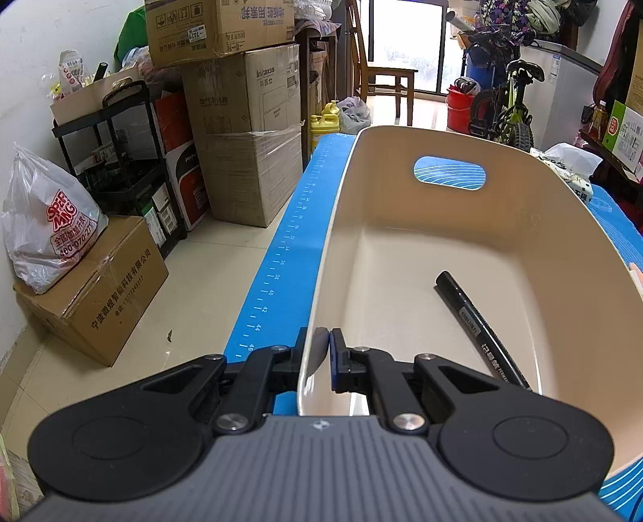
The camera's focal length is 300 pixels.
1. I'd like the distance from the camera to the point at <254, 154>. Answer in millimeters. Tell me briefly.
The camera sees the point at <254, 154> at a depth of 864 mm.
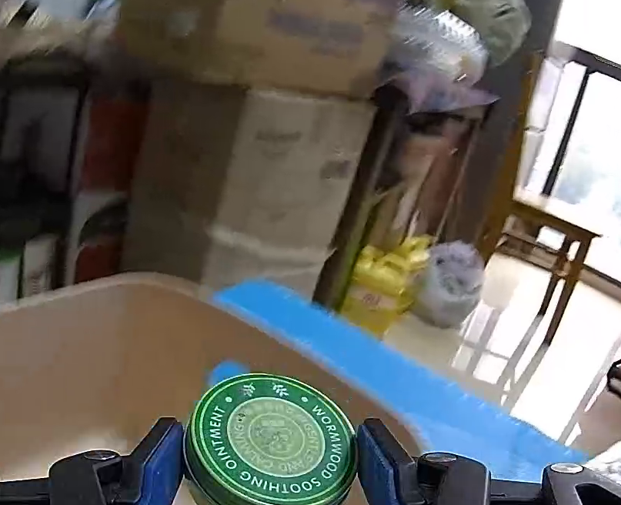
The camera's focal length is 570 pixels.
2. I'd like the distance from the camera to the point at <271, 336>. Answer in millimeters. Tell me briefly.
The camera sees the point at <271, 336> at a depth of 300 mm.
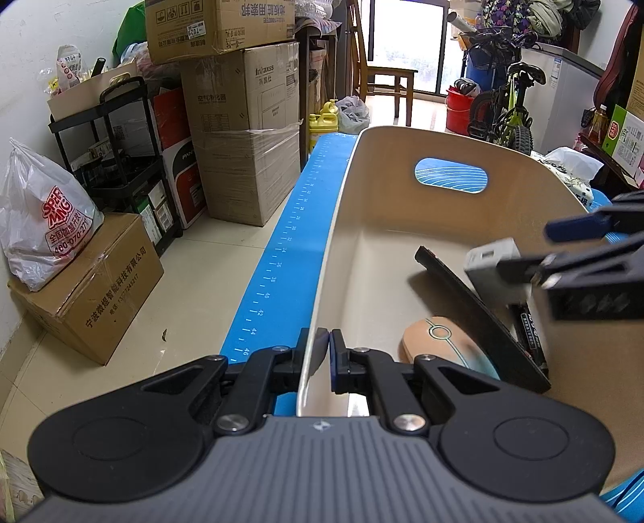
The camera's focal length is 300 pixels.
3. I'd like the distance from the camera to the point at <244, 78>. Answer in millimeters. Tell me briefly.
The camera sees the point at <244, 78> at a depth of 689 mm.
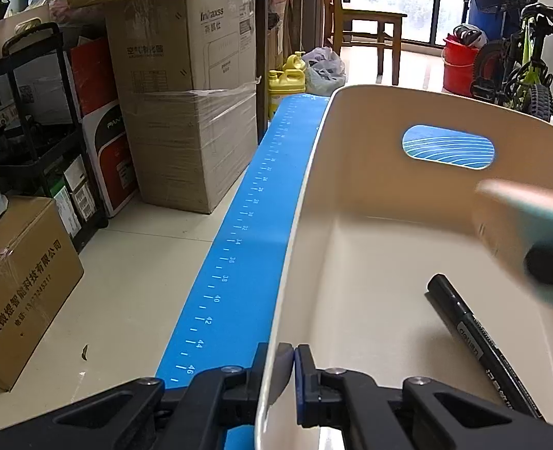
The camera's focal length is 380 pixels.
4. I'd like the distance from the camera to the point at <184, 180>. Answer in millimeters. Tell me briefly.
The camera sees the point at <184, 180> at a depth of 1024 mm.
